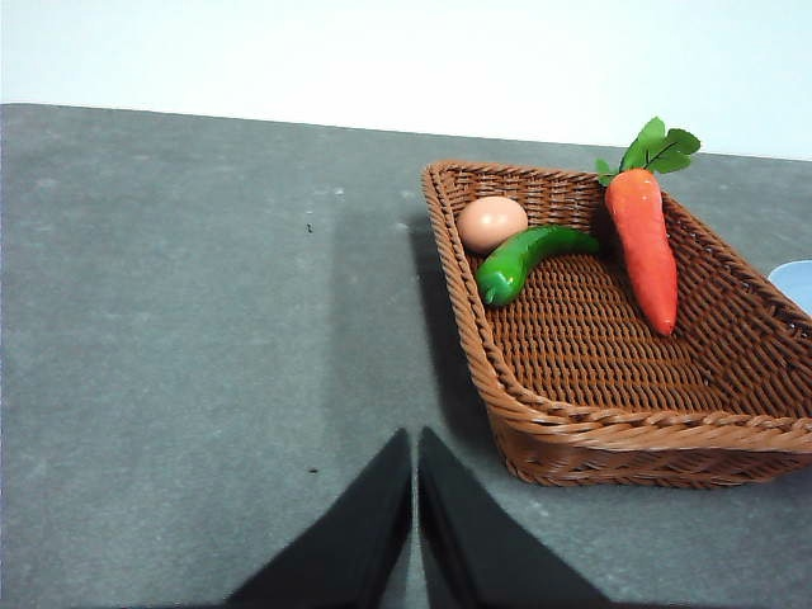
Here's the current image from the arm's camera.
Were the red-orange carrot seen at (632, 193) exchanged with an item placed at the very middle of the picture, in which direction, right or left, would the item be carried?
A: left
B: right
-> B
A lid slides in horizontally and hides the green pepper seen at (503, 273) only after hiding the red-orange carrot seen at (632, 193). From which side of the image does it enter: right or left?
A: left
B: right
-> B
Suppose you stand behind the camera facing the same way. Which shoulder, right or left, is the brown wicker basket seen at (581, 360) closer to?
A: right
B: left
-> A
